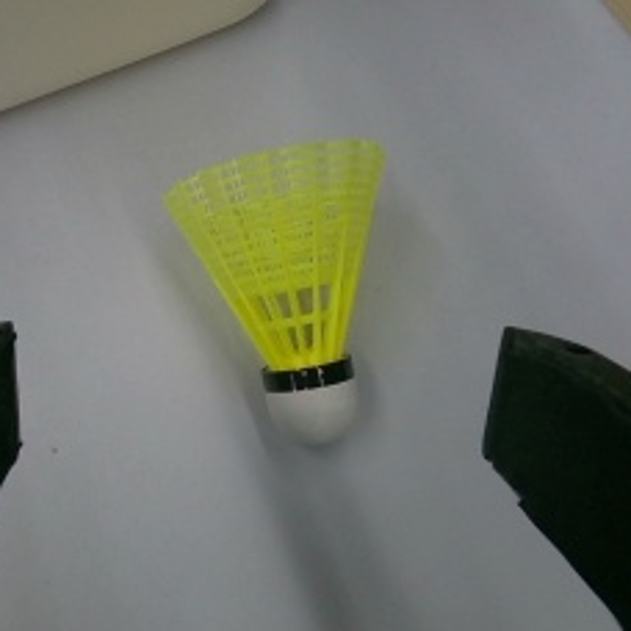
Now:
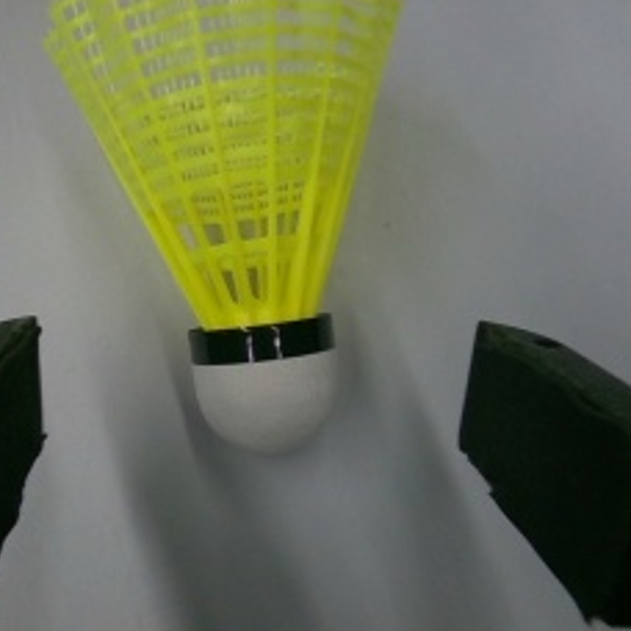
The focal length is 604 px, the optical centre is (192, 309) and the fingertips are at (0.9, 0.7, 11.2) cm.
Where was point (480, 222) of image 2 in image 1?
[448, 285]
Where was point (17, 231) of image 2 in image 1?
[127, 306]
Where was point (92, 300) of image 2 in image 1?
[184, 353]
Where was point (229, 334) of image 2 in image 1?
[291, 375]
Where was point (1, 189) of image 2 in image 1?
[112, 277]
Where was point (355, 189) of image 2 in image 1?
[360, 266]
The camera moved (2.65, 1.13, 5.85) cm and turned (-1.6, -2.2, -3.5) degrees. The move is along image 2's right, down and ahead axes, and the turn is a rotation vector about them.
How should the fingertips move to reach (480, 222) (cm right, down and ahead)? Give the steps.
Same point in image 1: (448, 285)
Lens distortion: small
Corrected for the turn = (448, 285) rotated by (1.6, 2.2, 3.5) degrees = (478, 284)
Disparity in y = 284 - 222 = 62 px
Pixels from centre = 284 - 309 = -25 px
Depth = (focal length * move down - pixels from centre * move ahead) / disparity = (604 * 1.13 - (-25) * 5.85) / 62 = (682.52 - (-146.25)) / 62 = 828.77 / 62 = 13.4 cm
Right of the camera = (x - centre x) * depth / focal length = (480 - 192) * 13.4 / 604 = 6.4 cm
Down from the camera = (y - centre y) * depth / focal length = (222 - 309) * 13.4 / 604 = -1.9 cm
Offset = (right, down, depth) - fingertips = (6.4, -1.9, 13.4) - (0.9, 0.7, 11.2) = (5.5, -2.6, 2.2) cm
Is that point where the fingertips would close? no
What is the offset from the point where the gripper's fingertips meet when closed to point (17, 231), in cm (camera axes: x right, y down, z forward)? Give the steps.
Same point in image 1: (127, 306)
Lens distortion: small
Corrected for the turn = (127, 306) rotated by (1.6, 2.2, 3.5) degrees = (151, 286)
Disparity in x = 151 - 17 = 134 px
Pixels from centre = 151 - 192 = -41 px
Depth = (focal length * move right - pixels from centre * move ahead) / disparity = (604 * 2.65 - (-41) * 5.85) / 134 = (1600.6 - (-239.85)) / 134 = 1840.45 / 134 = 13.7 cm
Right of the camera = (x - centre x) * depth / focal length = (17 - 192) * 13.7 / 604 = -4.0 cm
Down from the camera = (y - centre y) * depth / focal length = (231 - 309) * 13.7 / 604 = -1.8 cm
Offset = (right, down, depth) - fingertips = (-4.0, -1.8, 13.7) - (0.9, 0.7, 11.2) = (-4.9, -2.5, 2.5) cm
Is that point where the fingertips would close? no
